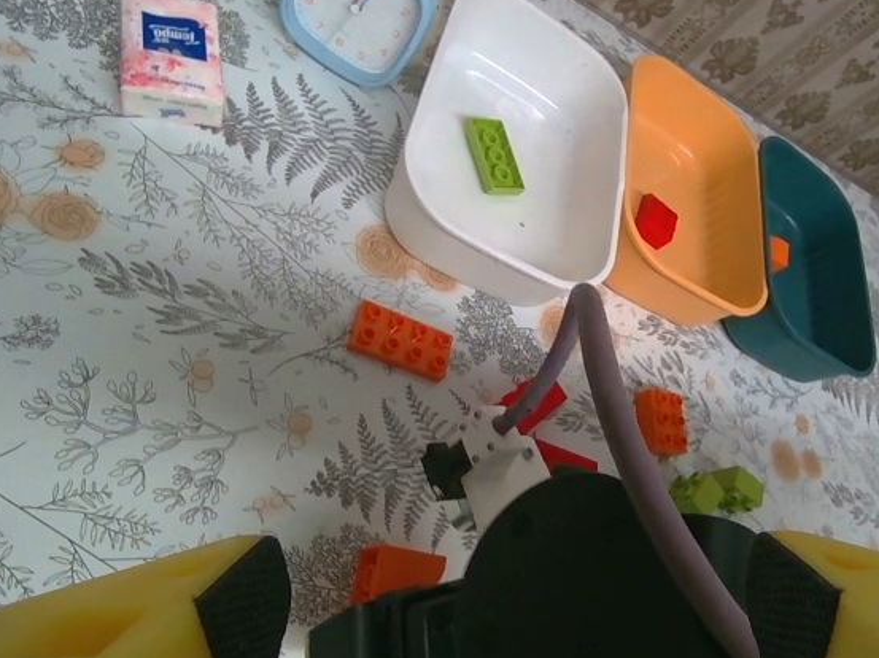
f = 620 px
(1) Is the gap between the gripper fingertips and the orange brick at (388, 336) larger than 5 inches, measured in a straight line?
Solution: yep
(2) Is the light green lego at (490, 145) placed to the left of the hand?
Solution: yep
(3) Considering only the image's vertical axis, to reach the light green lego at (490, 145), which way does the orange brick at (388, 336) need to move?
Solution: up
(4) Picture the gripper moving 9 inches forward the way it points: would its fingertips end up past the light green lego at (490, 145)?
Solution: nope
